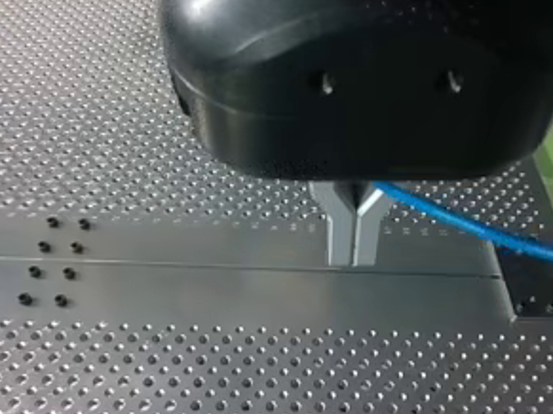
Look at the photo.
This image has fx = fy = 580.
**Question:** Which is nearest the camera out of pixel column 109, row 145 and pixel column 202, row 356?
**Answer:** pixel column 202, row 356

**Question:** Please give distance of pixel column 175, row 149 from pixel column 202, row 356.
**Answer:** 26.5 cm

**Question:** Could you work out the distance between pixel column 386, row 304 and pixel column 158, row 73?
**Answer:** 43.4 cm

